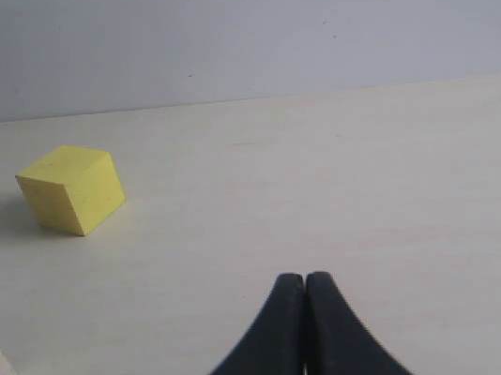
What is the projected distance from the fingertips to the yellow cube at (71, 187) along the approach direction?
The yellow cube at (71, 187): 289mm.
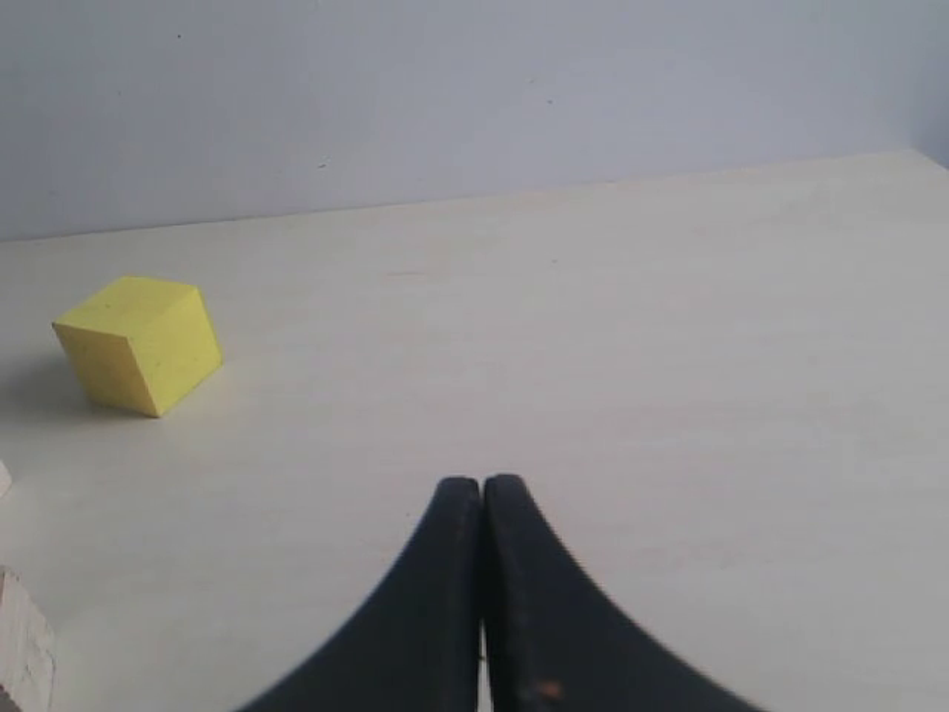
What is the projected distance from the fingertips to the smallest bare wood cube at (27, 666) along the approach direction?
The smallest bare wood cube at (27, 666): 126mm.
